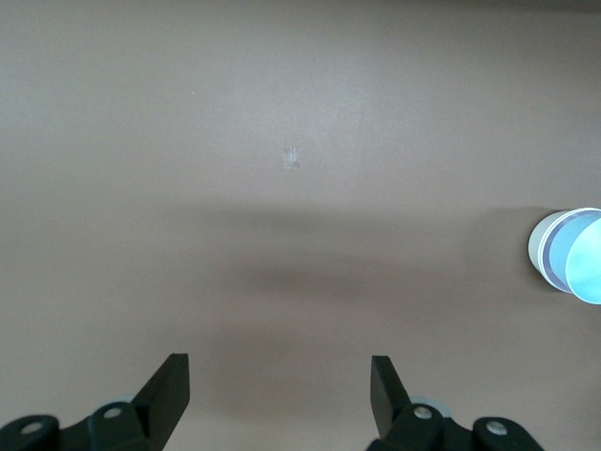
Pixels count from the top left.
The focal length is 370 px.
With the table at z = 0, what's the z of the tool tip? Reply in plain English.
The tool tip's height over the table is 37.5 centimetres.

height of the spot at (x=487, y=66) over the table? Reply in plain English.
Measured up from the table, the spot at (x=487, y=66) is at 0.0 centimetres.

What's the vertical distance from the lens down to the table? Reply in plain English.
The lens's height over the table is 52.2 centimetres.

